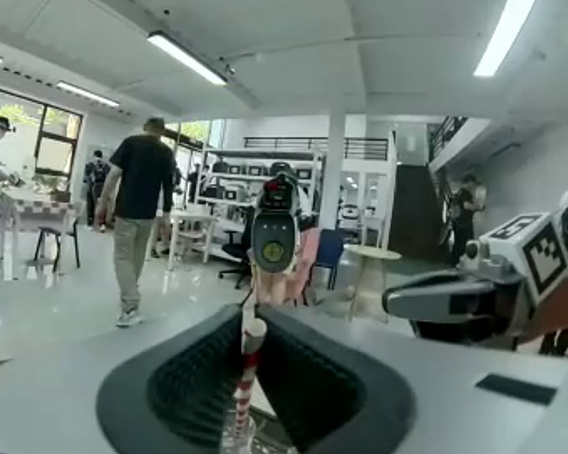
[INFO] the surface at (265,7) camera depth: 1.82 m
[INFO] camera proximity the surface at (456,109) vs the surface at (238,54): the surface at (238,54)
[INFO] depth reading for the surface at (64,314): 1.60 m
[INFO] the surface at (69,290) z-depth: 1.95 m
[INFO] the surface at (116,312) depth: 1.91 m
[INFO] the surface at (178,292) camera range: 2.62 m
